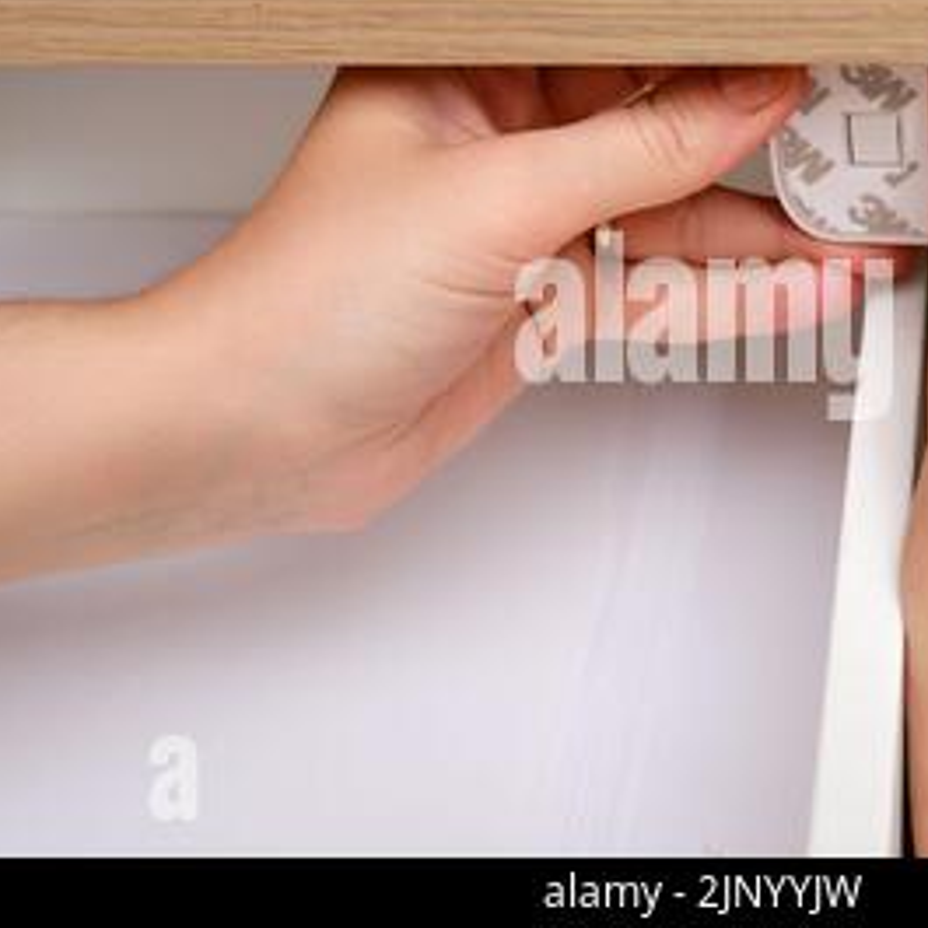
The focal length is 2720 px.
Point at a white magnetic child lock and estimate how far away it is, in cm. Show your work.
Position in the image: (859, 155)
Edges: (849, 239), (870, 64)
Span in pixels = √((870 − 849)² + (239 − 64)²) = 176 px
True span ≈ 3.5 cm
Distance from the camera = focal length × true span ÷ span in pixels = 2720 × 3.5 ÷ 176 = 54.1 cm
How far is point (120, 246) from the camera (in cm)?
74.3
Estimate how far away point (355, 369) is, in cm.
56.2
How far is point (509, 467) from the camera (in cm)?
64.8
